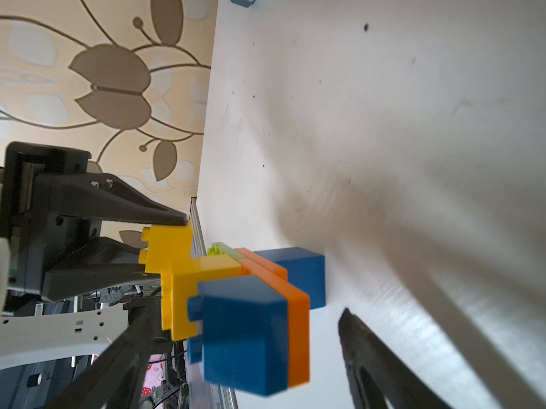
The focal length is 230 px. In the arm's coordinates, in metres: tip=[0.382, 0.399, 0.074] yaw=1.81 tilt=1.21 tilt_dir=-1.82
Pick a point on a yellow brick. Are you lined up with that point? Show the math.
Yellow brick: at (226, 270)
Where the gripper would land, going straight down: (360, 304)
Offset right in the picture ≈ -0.031 m
Offset up in the picture ≈ 0.015 m
Picture right, in the arm's axes = (cos(yaw), sin(yaw)) = (cos(1.81), sin(1.81)) = (-0.237, 0.972)
Picture up, in the arm's axes = (-sin(yaw), cos(yaw)) = (-0.972, -0.237)
Move = offset right * picture right + offset up * picture up = -0.031 * (-0.237, 0.972) + 0.015 * (-0.972, -0.237) = (-0.007, -0.034) m
Target = tip + move = (0.382, 0.399) + (-0.007, -0.034) = (0.375, 0.365) m
Distance to move = sqrt((-0.007)^2 + (-0.034)^2) = 0.035 m
Lined up (within 0.02 m)? 0.035 >= 0.02, so no
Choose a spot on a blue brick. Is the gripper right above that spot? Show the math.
Blue brick: at (303, 263)
Where the gripper would land, going straight down: (360, 304)
Offset right in the picture ≈ -0.031 m
Offset up in the picture ≈ 0.014 m
Picture right, in the arm's axes = (cos(yaw), sin(yaw)) = (cos(1.81), sin(1.81)) = (-0.237, 0.972)
Picture up, in the arm's axes = (-sin(yaw), cos(yaw)) = (-0.972, -0.237)
Move = offset right * picture right + offset up * picture up = -0.031 * (-0.237, 0.972) + 0.014 * (-0.972, -0.237) = (-0.006, -0.033) m
Target = tip + move = (0.382, 0.399) + (-0.006, -0.033) = (0.376, 0.366) m
Distance to move = sqrt((-0.006)^2 + (-0.033)^2) = 0.034 m
Lined up (within 0.02 m)? 0.034 >= 0.02, so no
